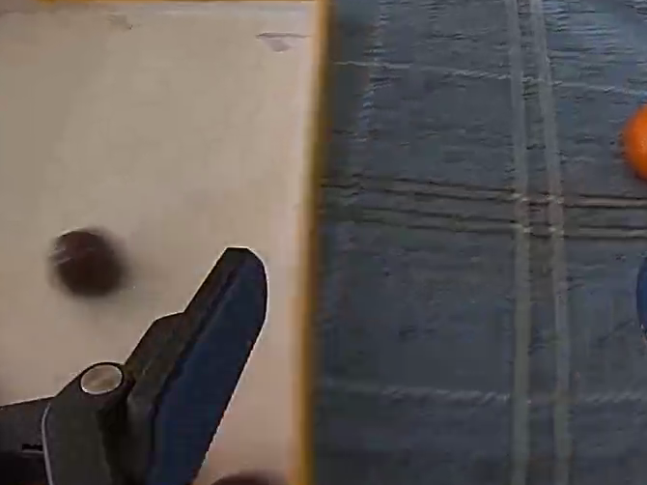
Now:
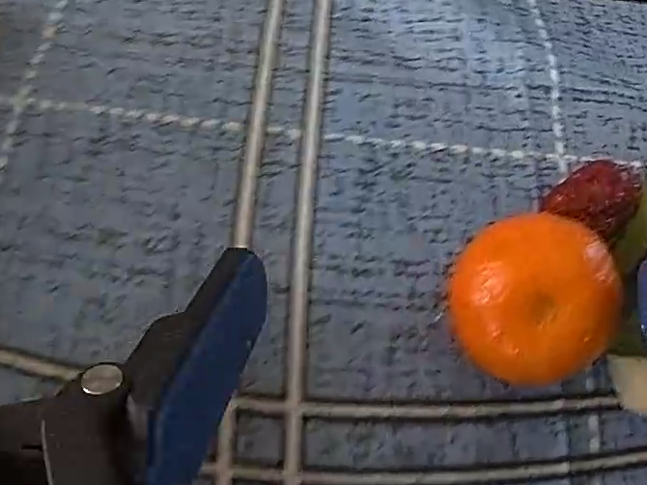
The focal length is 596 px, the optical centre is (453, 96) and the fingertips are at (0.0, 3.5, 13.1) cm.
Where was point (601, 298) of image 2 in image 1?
out of view
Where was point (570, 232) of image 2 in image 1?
out of view
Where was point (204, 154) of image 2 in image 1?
[492, 91]
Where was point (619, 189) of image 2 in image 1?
out of view
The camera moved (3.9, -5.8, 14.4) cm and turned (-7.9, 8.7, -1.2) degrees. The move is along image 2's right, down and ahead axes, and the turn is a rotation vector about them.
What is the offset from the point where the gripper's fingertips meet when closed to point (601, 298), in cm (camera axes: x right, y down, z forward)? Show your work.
Match in image 1: out of view, so can't triangulate
Estimated depth ≈ 11.2 cm
Right of the camera ≈ 3.0 cm
Down from the camera ≈ 4.0 cm
Offset = (right, down, depth) - fingertips = (3.0, 4.0, 11.2) - (0.0, 3.5, 13.1) = (3.0, 0.5, -1.9) cm
Between the fingers? maybe
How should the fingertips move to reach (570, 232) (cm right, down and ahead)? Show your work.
Match in image 1: out of view, so can't triangulate
Estimated depth ≈ 11.9 cm
Right of the camera = (x - centre x) * depth / focal length = (570 - 453) * 11.9 / 596 = 2.3 cm
Down from the camera = (y - centre y) * depth / focal length = (232 - 96) * 11.9 / 596 = 2.7 cm
Offset = (right, down, depth) - fingertips = (2.3, 2.7, 11.9) - (0.0, 3.5, 13.1) = (2.3, -0.8, -1.2) cm
Between the fingers? maybe
